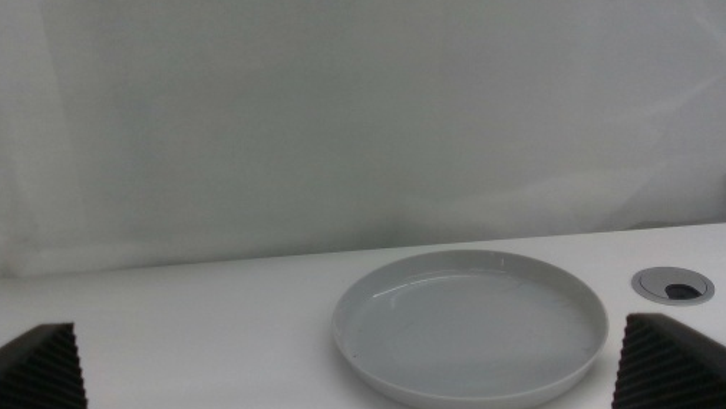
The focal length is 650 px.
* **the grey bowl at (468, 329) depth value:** 470 mm
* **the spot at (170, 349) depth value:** 489 mm
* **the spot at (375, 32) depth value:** 549 mm
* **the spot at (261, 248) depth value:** 626 mm
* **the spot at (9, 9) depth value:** 524 mm
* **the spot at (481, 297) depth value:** 506 mm
